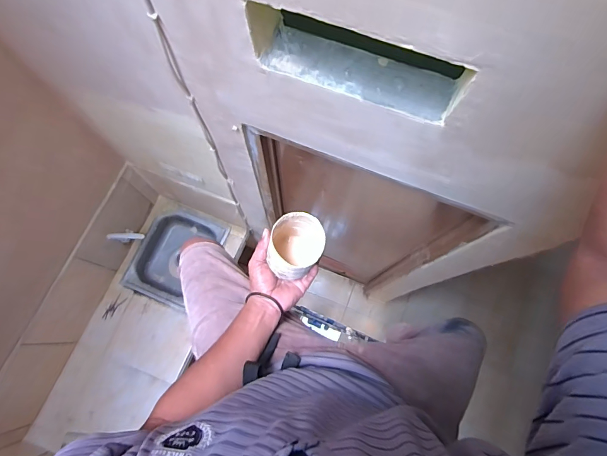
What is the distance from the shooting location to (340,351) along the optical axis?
23.58 inches

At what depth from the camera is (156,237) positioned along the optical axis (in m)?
2.069

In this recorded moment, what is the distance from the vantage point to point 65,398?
1778 millimetres

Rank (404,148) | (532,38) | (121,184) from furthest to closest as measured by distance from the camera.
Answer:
(121,184) > (404,148) > (532,38)

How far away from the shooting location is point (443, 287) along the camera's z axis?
8.558 feet

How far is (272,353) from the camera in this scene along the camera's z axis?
0.609 m

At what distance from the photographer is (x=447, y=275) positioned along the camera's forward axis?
5.154 feet

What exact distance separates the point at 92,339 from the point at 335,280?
61.79 inches

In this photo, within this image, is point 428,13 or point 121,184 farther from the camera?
point 121,184

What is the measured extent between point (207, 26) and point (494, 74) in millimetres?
464

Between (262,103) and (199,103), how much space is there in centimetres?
19.1

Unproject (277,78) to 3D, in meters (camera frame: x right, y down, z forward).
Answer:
(-0.050, -0.284, 0.707)

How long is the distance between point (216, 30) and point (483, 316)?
2410 millimetres

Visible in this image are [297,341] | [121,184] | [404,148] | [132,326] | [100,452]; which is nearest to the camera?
[100,452]

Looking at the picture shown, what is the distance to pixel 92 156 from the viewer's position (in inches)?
60.86

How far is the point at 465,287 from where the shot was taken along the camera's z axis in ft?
8.290

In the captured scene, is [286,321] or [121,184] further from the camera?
[121,184]

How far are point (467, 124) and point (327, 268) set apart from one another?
2.184m

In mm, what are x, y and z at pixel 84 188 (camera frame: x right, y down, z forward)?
(-922, -166, 1572)

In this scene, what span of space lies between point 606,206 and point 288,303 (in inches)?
17.84

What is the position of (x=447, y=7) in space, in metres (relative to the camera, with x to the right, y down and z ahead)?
(0.172, -0.263, 0.446)

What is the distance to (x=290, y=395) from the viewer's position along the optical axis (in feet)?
1.369

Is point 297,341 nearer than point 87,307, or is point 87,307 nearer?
point 297,341
